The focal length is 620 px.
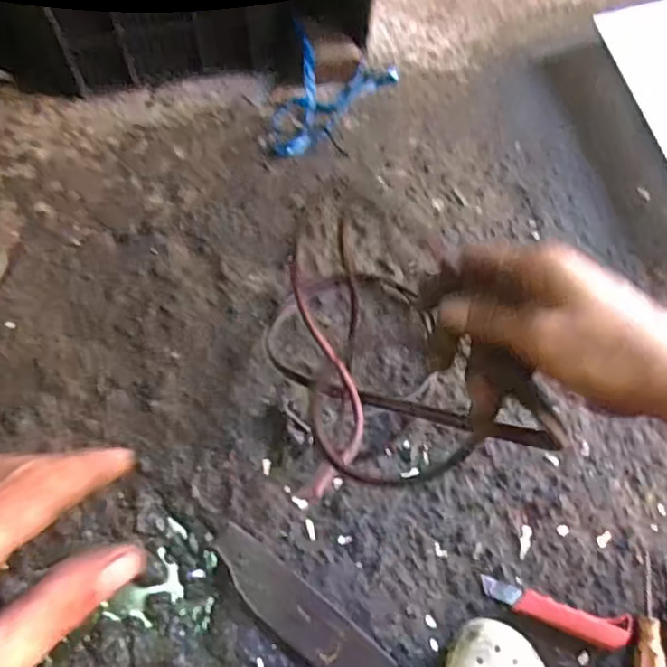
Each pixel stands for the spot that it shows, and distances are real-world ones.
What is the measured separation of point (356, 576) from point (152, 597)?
0.23 metres

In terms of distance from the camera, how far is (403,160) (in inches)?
34.51

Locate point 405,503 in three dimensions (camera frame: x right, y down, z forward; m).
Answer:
(0.083, 0.198, 0.723)

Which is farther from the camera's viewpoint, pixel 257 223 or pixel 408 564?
pixel 257 223

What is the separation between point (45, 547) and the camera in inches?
26.86

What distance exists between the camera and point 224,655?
66.3cm

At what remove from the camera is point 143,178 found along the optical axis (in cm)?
85.5

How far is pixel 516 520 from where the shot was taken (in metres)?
0.72

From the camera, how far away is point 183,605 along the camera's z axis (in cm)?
68.1

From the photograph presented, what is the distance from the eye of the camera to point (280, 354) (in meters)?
0.77

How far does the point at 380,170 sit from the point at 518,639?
23.77 inches

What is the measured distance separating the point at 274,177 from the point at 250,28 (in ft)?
0.70

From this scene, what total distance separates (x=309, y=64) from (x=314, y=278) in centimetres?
31.8

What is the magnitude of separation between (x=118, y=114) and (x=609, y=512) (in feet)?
2.70

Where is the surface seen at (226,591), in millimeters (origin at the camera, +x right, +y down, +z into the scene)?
(-118, 284, 685)

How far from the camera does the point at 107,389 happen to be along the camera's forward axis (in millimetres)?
763

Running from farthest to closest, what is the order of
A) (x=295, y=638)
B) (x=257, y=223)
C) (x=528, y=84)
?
(x=528, y=84) → (x=257, y=223) → (x=295, y=638)

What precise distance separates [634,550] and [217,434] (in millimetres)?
501

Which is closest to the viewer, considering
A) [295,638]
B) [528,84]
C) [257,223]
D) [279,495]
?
[295,638]

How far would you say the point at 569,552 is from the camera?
2.322 ft

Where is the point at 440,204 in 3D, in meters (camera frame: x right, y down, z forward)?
(0.147, -0.176, 0.852)

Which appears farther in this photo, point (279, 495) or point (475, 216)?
point (475, 216)

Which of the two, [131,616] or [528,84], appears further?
[528,84]
